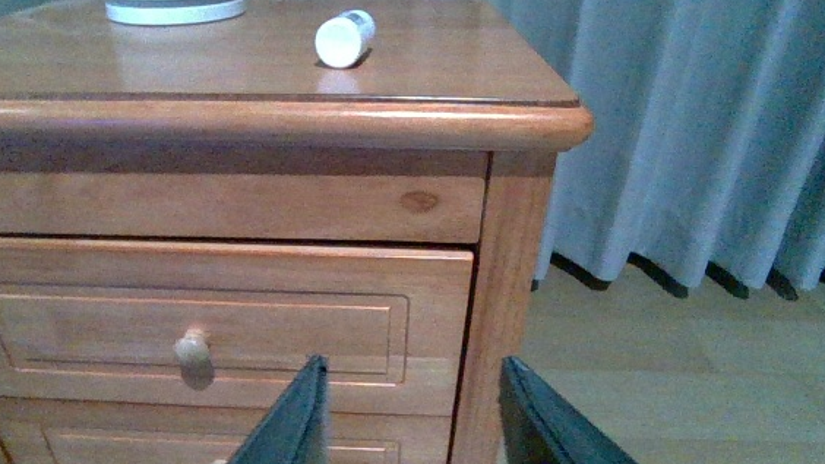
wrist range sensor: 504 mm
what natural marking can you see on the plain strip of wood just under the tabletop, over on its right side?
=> there's a darker oval knot in the wood.
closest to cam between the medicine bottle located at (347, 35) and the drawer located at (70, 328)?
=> the medicine bottle
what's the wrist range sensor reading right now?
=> it's reading 504 mm.
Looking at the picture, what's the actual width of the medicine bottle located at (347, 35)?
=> approximately 3.0 centimeters
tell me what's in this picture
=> a brown wooden cabinet with a small white cylindrical container on top, next to a blue-grey curtain, with two dark gripper fingers at the bottom.
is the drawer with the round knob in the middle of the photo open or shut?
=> shut
